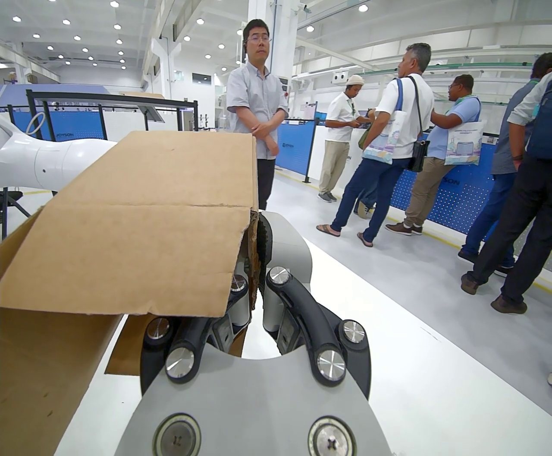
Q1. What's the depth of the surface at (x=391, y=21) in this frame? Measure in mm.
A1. around 3544mm

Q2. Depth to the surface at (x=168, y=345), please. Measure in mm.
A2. around 65mm

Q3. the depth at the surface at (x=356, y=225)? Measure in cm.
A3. around 240.8cm

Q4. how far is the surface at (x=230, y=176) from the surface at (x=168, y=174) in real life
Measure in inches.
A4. around 1.1in

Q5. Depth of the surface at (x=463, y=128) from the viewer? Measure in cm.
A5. around 159.8cm

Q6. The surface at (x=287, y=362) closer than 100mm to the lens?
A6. yes

